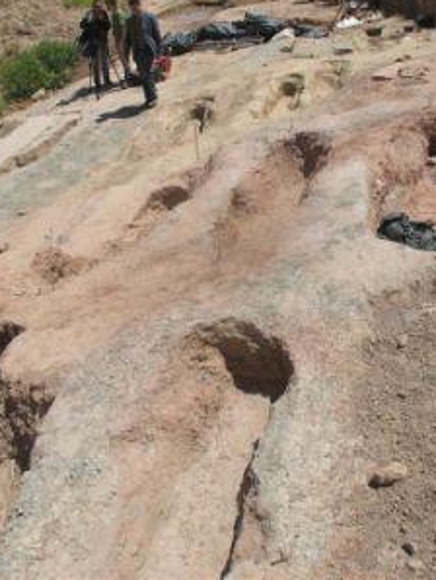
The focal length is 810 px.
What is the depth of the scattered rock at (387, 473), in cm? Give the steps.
Edges: (367, 483), (408, 469)
Physical span ≈ 29.4 cm
Span in pixels = √((408 − 367)² + (483 − 469)²) = 43 px
Distance = focal length × physical span ÷ span in pixels = 810 × 29.4 ÷ 43 = 553.8 cm
